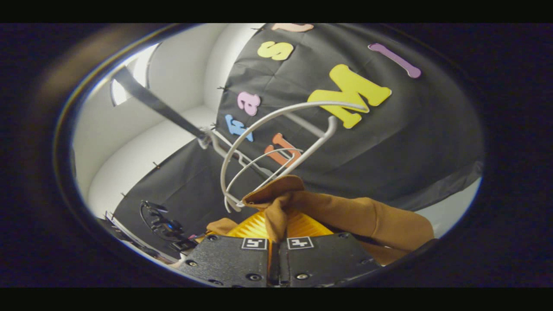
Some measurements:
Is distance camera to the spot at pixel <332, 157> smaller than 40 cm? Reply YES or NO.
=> NO.
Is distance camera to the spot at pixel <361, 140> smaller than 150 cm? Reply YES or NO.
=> YES.
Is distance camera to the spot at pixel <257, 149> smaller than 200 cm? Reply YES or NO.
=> YES.
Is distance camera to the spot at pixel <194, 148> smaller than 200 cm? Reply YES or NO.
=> YES.
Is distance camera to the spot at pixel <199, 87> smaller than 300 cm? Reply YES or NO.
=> YES.
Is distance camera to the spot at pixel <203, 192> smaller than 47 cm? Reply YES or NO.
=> NO.
